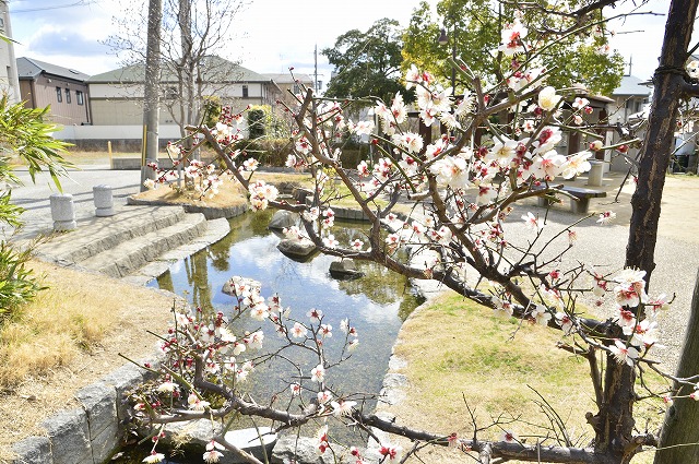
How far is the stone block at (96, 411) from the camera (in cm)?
321.5
